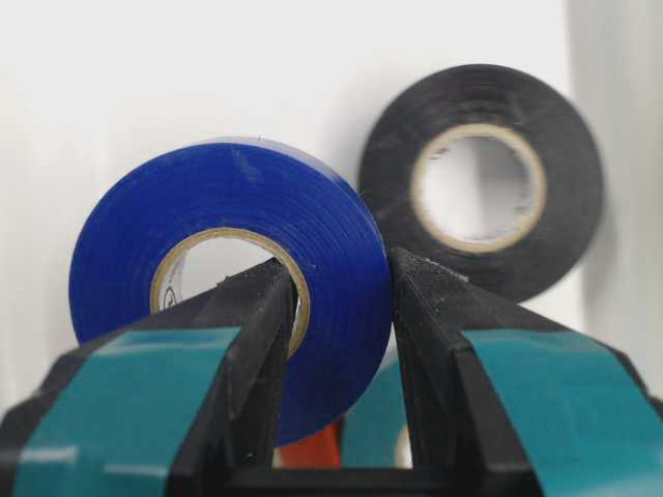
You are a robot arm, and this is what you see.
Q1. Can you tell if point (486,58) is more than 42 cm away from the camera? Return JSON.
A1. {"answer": false}

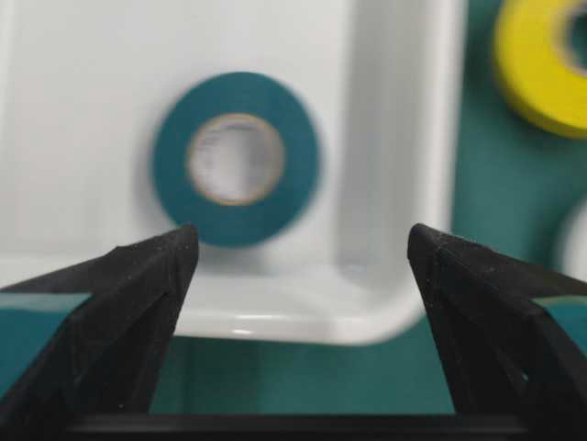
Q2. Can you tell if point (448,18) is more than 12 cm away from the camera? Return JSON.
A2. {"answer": true}

